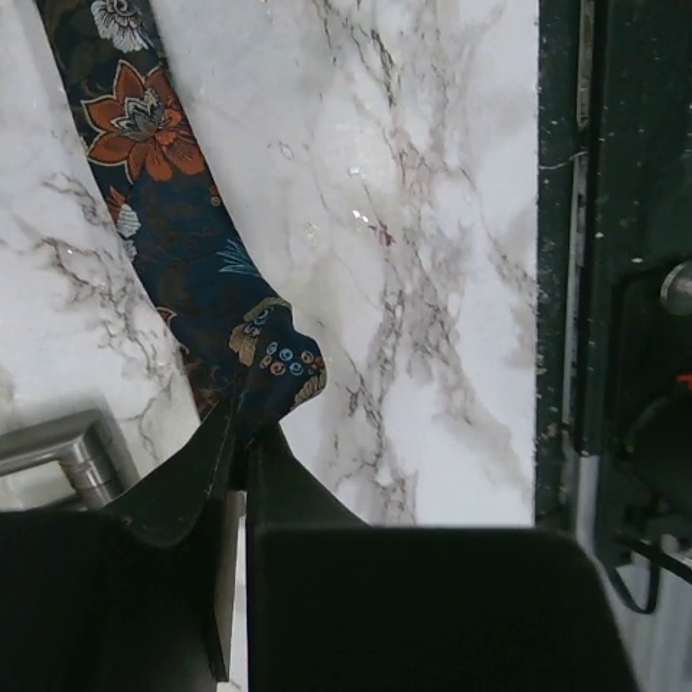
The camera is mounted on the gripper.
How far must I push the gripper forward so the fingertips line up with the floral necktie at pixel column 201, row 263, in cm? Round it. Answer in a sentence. The approach-axis offset between the TCP and the floral necktie at pixel column 201, row 263 is 6 centimetres.
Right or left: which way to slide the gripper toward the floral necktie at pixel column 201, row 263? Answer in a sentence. With the gripper as reference, the floral necktie at pixel column 201, row 263 sits to the left.
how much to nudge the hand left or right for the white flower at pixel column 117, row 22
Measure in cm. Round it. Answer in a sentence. Taken left-right from the claw, the white flower at pixel column 117, row 22 is located 5 centimetres left.
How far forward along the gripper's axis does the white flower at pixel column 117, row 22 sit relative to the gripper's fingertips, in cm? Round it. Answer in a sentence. Projected onto the approach axis, the distance from the fingertips to the white flower at pixel column 117, row 22 comes to 15 centimetres.
